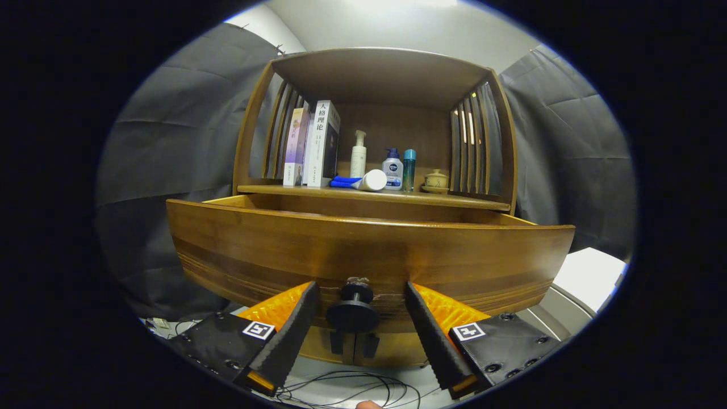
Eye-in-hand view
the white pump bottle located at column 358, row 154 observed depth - 508 millimetres.
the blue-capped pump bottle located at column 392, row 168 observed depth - 505 millimetres.
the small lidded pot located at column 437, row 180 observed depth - 514 millimetres.
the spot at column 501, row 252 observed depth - 130 millimetres.
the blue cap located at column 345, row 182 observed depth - 458 millimetres.
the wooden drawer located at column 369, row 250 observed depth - 132 millimetres.
